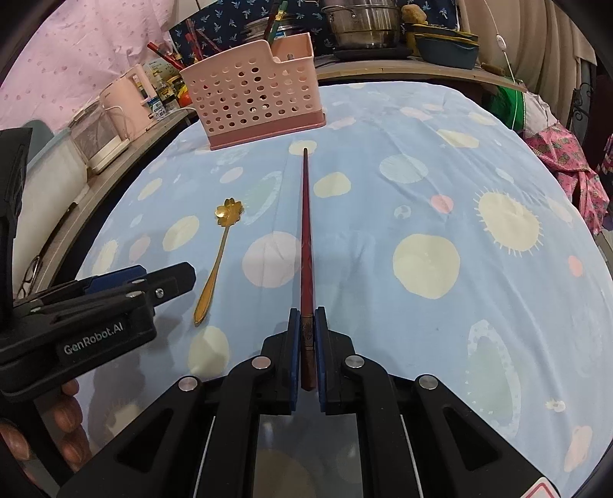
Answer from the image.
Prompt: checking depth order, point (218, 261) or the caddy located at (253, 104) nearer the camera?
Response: Point (218, 261)

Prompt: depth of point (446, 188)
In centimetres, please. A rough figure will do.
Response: 17 centimetres

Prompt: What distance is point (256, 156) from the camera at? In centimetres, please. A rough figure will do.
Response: 27 centimetres

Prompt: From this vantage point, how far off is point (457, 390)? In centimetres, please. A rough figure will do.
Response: 9 centimetres

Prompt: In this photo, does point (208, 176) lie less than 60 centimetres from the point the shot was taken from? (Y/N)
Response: Y

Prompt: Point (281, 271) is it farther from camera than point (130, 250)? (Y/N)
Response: N

